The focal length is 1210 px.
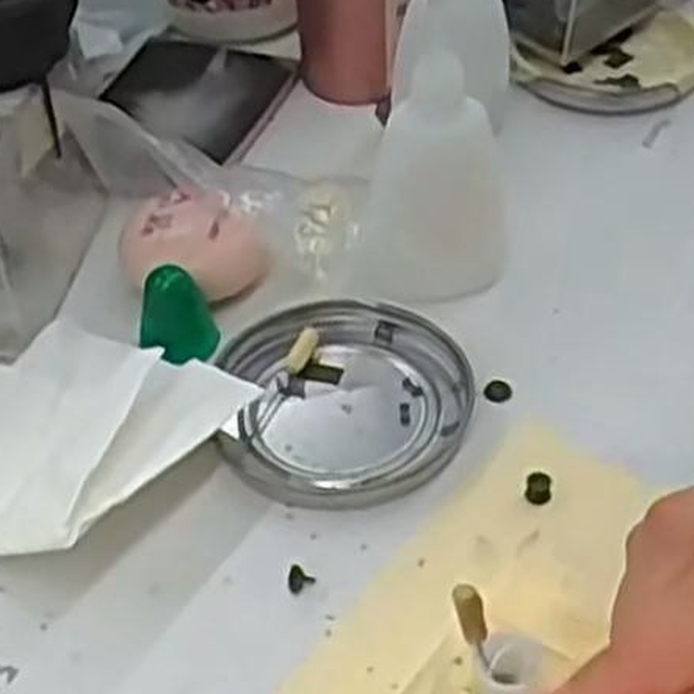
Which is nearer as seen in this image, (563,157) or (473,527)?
(473,527)

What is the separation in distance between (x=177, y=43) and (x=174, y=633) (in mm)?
295

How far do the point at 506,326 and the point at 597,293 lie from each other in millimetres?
36

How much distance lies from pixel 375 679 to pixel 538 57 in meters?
0.288

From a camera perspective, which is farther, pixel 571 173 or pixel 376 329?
pixel 571 173

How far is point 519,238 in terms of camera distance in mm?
427

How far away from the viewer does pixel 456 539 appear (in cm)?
33.1

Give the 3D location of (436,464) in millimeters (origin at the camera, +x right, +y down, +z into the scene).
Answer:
(26, 34, 350)

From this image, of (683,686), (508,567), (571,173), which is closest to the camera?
(683,686)

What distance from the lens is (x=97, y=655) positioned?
311 mm

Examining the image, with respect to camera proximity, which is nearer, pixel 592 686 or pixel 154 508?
pixel 592 686

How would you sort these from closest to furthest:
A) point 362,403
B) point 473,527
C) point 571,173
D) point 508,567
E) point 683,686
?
point 683,686 → point 508,567 → point 473,527 → point 362,403 → point 571,173

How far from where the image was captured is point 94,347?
0.383 m

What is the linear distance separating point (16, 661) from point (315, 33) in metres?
0.282

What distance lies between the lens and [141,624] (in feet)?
1.049

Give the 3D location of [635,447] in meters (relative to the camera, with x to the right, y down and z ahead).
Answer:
(0.086, 0.030, 0.358)

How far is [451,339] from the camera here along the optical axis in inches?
14.87

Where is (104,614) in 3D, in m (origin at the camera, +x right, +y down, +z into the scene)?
(-0.064, 0.071, 0.321)

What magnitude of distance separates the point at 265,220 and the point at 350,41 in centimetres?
11.7

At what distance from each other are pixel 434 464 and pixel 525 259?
0.343 feet

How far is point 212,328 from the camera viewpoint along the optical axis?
0.388 metres

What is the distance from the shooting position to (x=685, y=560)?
0.199 m

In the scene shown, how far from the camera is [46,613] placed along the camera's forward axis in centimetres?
32.2
